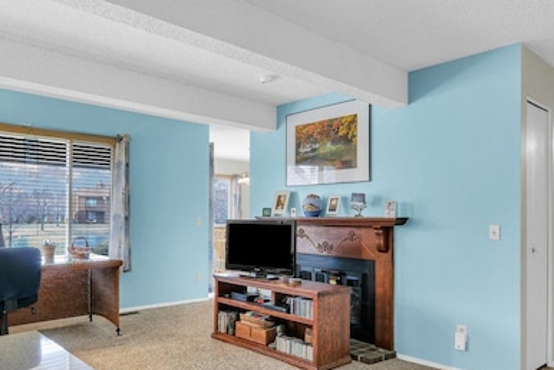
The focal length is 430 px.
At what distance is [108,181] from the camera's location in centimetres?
503

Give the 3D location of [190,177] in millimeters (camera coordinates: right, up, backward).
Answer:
(-1214, 102, -5774)

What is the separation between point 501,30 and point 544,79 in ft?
3.03

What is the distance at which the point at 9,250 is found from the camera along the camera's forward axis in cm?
311

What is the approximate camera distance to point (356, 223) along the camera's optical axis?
3.98 m

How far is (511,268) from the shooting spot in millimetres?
3344

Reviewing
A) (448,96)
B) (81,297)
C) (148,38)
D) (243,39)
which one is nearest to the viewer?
(243,39)

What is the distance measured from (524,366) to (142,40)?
3.75m

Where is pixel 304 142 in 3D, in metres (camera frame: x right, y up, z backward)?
(0.29, 0.46, -4.88)

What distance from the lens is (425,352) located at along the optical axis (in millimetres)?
3705

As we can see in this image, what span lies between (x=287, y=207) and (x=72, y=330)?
267 cm

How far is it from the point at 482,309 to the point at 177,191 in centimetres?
374

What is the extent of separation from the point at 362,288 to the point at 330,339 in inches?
30.7

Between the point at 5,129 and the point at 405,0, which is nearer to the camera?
the point at 405,0

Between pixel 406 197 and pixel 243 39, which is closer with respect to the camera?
pixel 243 39

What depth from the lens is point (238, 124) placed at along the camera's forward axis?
16.1ft

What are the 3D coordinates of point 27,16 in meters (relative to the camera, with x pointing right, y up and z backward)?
(-1.69, 1.14, -2.75)

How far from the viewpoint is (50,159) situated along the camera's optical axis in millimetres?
4526

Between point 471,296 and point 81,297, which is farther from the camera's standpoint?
point 81,297

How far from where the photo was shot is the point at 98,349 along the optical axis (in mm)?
3603

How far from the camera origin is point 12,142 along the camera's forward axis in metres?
4.23

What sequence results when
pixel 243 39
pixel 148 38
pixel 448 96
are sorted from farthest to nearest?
pixel 448 96, pixel 148 38, pixel 243 39

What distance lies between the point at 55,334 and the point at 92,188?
5.65ft
